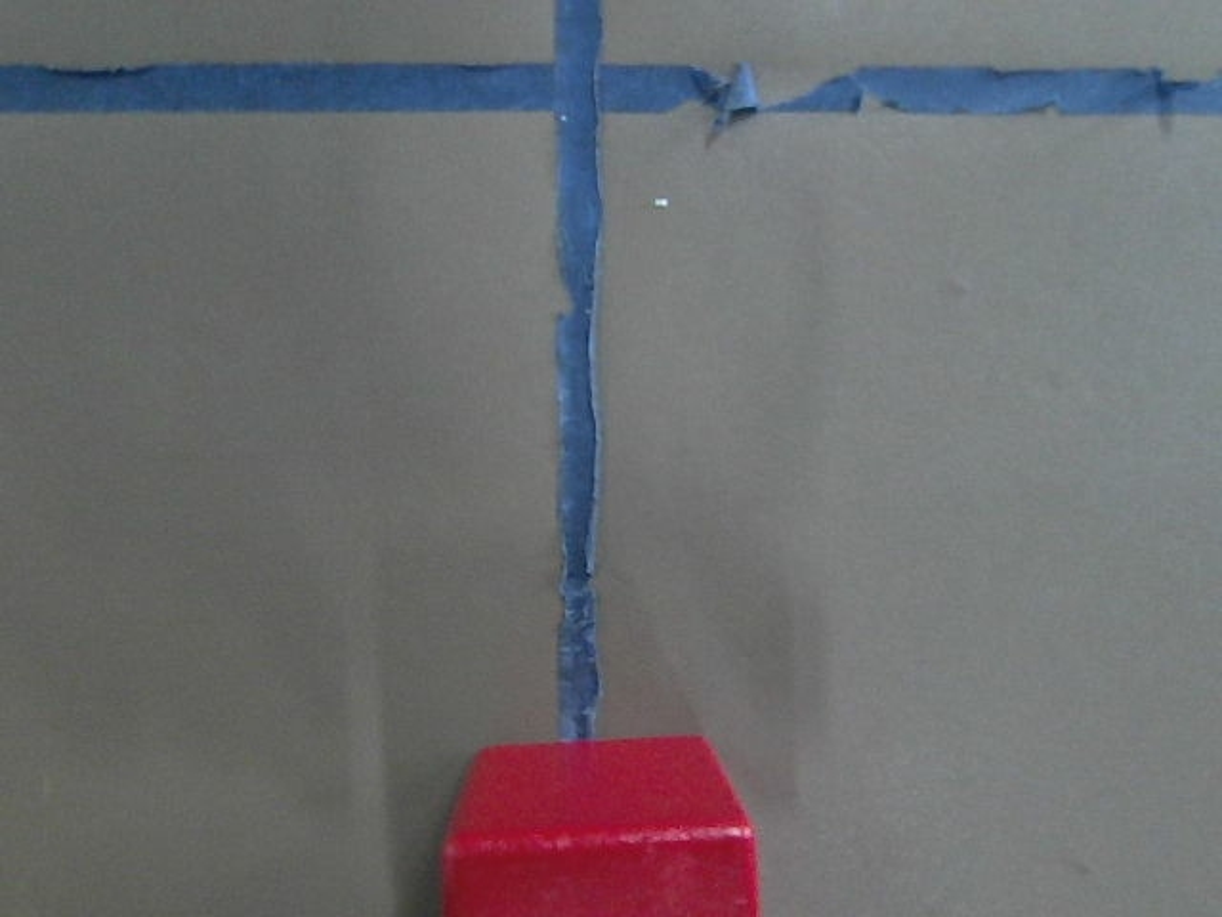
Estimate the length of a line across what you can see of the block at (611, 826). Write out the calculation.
Actual span ≈ 4.9 cm
Edge pixels: (451, 826), (751, 826)
Span in pixels = 751 − 451 = 300 px
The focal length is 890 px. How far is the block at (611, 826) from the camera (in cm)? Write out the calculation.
Depth = focal length × actual span / span in pixels = 890 × 4.9 / 300 = 14.5 cm
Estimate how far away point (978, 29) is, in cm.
19.2
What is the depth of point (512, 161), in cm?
18.8
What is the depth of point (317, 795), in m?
0.186
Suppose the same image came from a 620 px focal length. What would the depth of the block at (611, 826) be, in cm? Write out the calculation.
Depth = focal length × actual span / span in pixels = 620 × 4.9 / 300 = 10.1 cm
